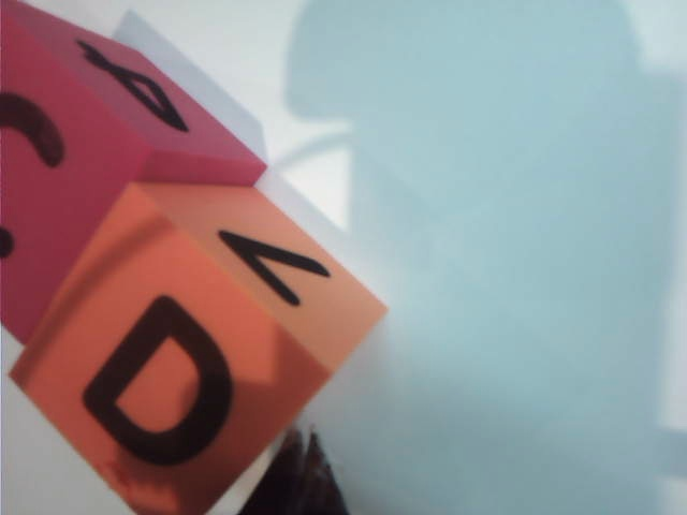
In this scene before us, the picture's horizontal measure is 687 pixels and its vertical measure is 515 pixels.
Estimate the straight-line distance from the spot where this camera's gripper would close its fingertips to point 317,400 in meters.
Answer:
0.044

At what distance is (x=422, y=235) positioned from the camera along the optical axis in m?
0.126

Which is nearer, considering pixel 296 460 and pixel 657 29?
pixel 296 460

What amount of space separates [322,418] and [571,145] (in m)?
0.097

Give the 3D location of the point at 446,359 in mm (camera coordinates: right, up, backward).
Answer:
(25, -27, -129)

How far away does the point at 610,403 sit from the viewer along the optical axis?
12.0cm

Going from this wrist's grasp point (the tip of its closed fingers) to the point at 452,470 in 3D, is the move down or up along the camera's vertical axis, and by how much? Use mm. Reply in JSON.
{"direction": "down", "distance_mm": 21}

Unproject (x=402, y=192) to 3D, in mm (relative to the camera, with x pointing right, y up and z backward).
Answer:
(14, 16, -126)

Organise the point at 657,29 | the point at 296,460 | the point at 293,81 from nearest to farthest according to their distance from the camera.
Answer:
1. the point at 296,460
2. the point at 657,29
3. the point at 293,81

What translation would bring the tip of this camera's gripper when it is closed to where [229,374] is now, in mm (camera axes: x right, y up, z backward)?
(-12, 16, 10)

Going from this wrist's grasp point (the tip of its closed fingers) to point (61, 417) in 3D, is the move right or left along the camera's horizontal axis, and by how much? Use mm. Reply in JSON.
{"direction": "left", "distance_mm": 48}

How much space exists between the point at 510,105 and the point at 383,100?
3.1 cm

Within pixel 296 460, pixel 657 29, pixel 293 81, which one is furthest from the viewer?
pixel 293 81

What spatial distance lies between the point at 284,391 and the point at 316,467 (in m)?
0.014

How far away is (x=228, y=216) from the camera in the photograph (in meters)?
0.105

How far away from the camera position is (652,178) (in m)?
0.112

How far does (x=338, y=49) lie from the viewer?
0.413 feet

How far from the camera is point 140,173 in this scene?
0.289 ft

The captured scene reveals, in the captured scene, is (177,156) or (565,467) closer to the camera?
(177,156)

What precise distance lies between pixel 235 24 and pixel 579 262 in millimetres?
108

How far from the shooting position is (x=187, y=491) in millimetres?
92

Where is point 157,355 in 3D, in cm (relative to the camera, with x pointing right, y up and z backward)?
(-3.5, -1.8, -8.9)

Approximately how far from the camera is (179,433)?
0.296ft

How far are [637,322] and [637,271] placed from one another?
0.012 m

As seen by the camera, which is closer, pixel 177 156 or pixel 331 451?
pixel 177 156

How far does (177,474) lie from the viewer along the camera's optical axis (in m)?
0.092

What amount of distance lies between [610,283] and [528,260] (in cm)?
1.9
